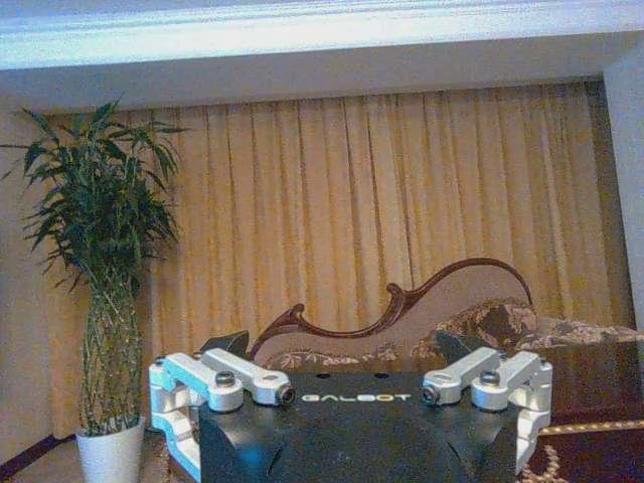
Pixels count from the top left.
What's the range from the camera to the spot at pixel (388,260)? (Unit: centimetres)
283.2 centimetres.
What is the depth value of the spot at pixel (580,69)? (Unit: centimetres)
264.2 centimetres.
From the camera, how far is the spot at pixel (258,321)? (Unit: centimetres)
283.7 centimetres.
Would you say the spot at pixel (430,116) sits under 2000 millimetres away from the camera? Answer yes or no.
No.
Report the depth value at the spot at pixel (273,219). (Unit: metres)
2.875 metres.
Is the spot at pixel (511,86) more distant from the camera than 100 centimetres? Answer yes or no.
Yes.
